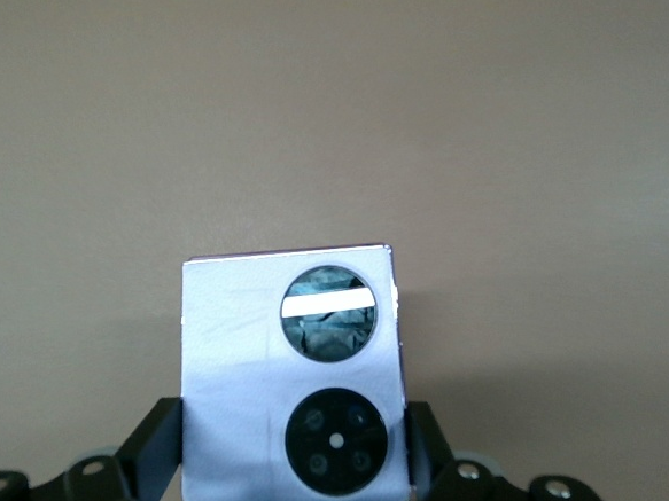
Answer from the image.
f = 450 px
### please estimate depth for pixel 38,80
27.1 centimetres.

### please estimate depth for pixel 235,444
14.6 centimetres.

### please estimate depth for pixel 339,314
15.3 centimetres.

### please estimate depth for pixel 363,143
26.2 centimetres.

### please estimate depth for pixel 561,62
27.0 centimetres.

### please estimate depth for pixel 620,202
25.5 centimetres.

